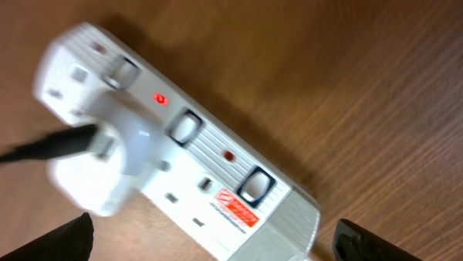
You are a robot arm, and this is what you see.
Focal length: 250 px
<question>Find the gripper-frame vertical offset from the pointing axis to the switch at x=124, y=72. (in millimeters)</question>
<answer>44 mm up</answer>
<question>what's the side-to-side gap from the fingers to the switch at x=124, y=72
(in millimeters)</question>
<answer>56 mm left</answer>
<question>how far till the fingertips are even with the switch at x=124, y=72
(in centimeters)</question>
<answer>8.8 cm</answer>
